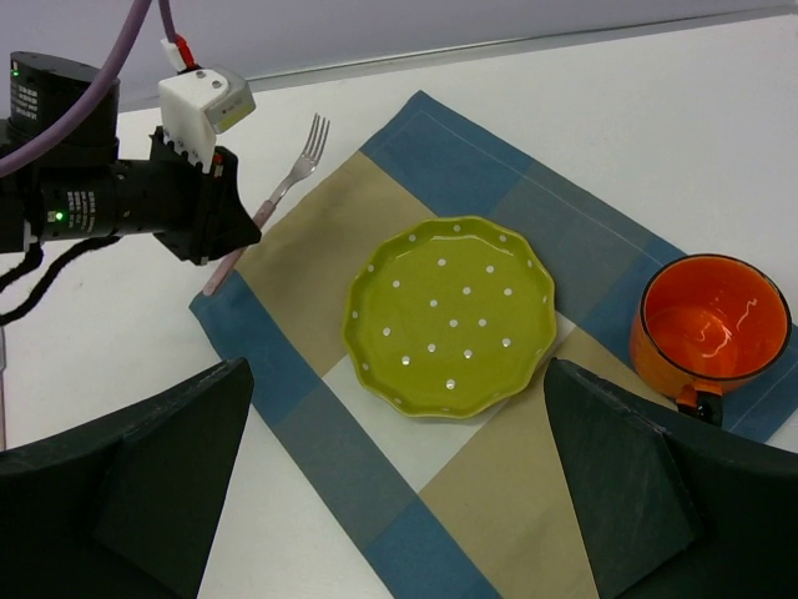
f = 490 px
If someone said the camera shows the orange cup located at <713, 323> on the gripper's right, would you disagree or agree?

agree

With the camera held level facing north, which way from centre lies the orange cup located at <713, 323>, east or west?

east

